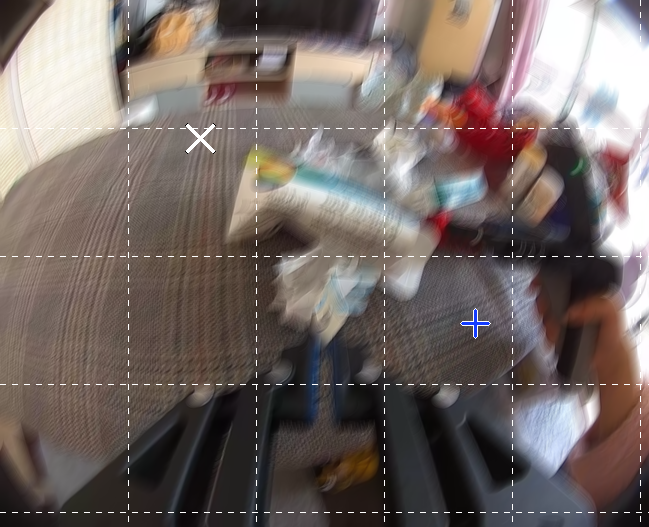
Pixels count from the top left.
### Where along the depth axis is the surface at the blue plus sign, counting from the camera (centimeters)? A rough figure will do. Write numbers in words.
Eighteen centimetres.

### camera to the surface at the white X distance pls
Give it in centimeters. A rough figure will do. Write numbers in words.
Twenty-nine centimetres.

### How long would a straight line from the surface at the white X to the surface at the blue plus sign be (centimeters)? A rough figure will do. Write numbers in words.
Forty centimetres.

